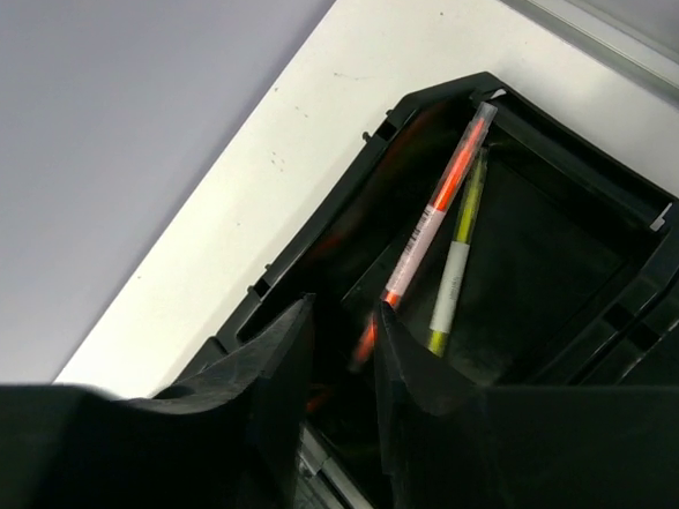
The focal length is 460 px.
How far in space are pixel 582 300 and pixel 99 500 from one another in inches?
8.98

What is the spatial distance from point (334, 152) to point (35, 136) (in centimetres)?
16.2

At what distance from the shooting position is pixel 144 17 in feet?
0.75

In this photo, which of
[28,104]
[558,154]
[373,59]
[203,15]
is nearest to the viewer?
[558,154]

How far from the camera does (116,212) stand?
1.000 ft

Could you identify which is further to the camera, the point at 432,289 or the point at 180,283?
the point at 180,283

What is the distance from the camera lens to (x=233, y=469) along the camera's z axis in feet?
0.21

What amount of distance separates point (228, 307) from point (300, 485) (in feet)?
0.49

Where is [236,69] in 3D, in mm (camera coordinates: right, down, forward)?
(-65, -117, 289)

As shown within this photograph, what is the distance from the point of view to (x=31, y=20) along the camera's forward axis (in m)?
0.20

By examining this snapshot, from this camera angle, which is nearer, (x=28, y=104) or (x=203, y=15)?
(x=28, y=104)

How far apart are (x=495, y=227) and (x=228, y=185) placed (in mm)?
188

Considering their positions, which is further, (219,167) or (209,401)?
(219,167)

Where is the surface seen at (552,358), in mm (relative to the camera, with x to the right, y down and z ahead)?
(75, 37, 155)

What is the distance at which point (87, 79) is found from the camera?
0.760 feet

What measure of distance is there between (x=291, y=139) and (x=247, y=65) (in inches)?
2.10

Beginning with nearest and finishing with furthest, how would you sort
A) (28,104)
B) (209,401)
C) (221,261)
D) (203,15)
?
(209,401), (28,104), (203,15), (221,261)

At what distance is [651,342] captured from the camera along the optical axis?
0.464ft

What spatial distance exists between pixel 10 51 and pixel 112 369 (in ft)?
0.77

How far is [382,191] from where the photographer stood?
0.701 feet

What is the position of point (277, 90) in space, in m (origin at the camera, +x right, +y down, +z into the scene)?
(-0.043, -0.114, 0.317)

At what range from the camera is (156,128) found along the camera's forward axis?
0.28 m

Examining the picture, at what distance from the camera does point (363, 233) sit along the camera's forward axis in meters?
0.23
